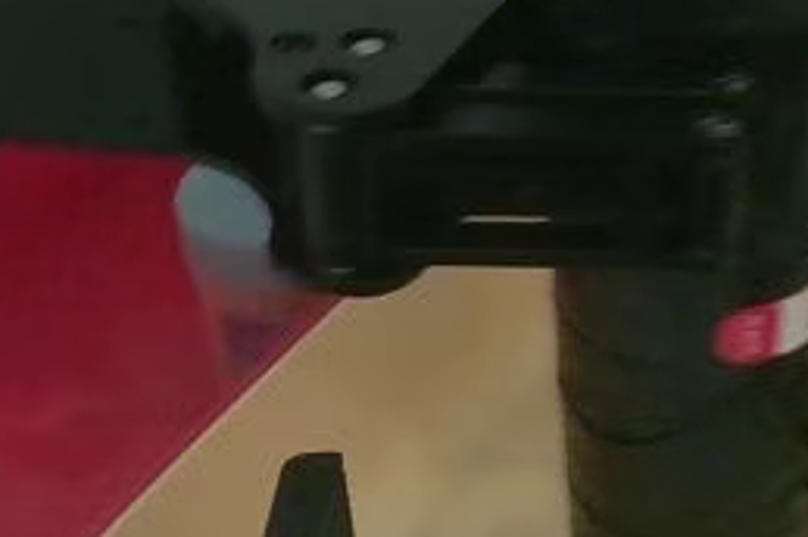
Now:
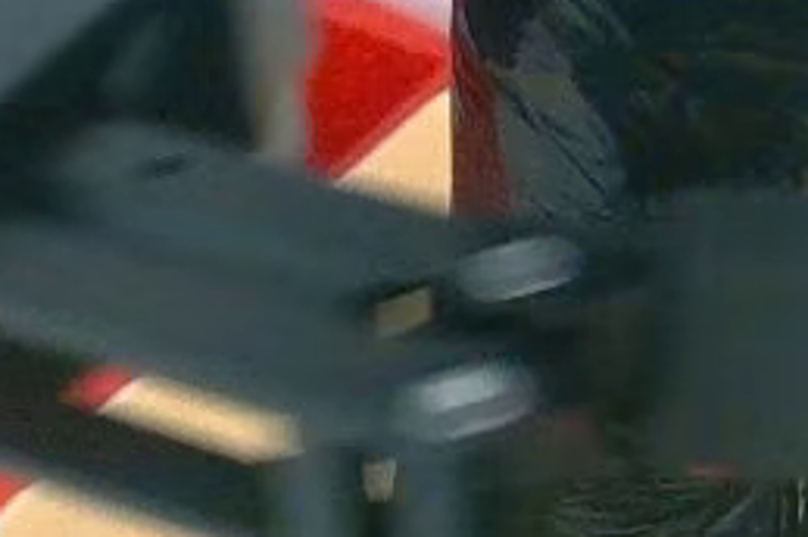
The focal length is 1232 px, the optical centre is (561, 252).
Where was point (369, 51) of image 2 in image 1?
hidden
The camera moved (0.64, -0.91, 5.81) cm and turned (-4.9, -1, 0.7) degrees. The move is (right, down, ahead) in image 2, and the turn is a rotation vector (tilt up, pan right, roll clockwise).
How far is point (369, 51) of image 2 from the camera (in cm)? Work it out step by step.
Match in image 1: hidden, so can't triangulate
Depth by eye ≈ 36.0 cm
